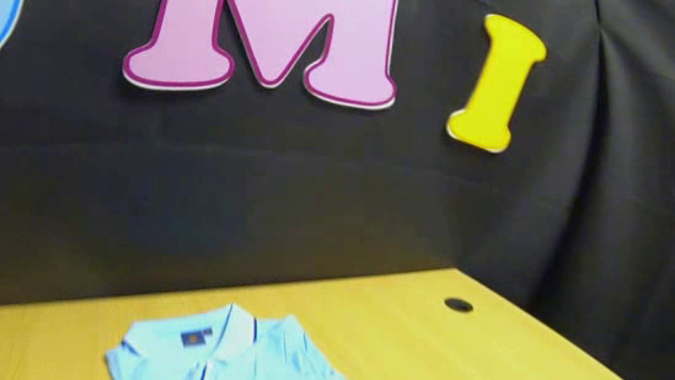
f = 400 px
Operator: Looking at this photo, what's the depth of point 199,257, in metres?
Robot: approximately 0.500 metres
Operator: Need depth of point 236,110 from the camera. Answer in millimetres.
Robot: approximately 435 millimetres
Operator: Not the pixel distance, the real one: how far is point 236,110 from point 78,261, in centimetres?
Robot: approximately 28.8 centimetres
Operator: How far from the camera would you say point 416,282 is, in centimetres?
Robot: approximately 69.4 centimetres
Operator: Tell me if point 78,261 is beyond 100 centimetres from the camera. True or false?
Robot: false
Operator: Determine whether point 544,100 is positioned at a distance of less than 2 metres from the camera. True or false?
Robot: true
